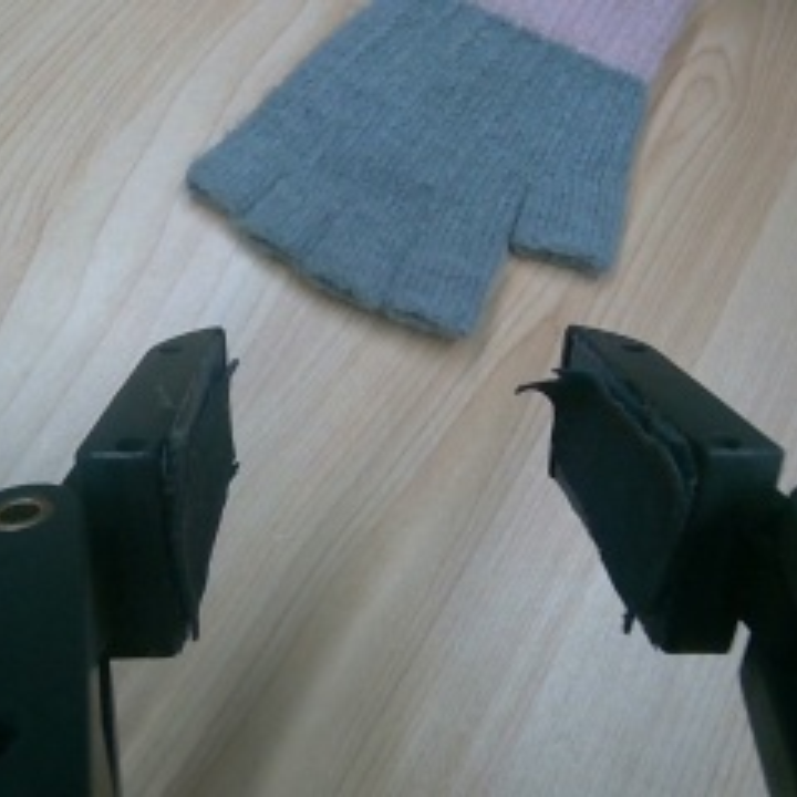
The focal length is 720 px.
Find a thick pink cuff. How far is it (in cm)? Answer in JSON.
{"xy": [642, 41], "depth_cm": 23.7}
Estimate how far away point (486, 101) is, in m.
0.223
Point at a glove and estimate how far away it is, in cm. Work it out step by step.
Pixel: (430, 154)
Edges: (190, 169), (629, 169)
Apparent span = 629 - 190 = 439 px
True span ≈ 13.0 cm
Distance from the camera = focal length * true span / apparent span = 720 * 13.0 / 439 = 21.3 cm
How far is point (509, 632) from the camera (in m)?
0.169
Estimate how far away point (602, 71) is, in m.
0.230
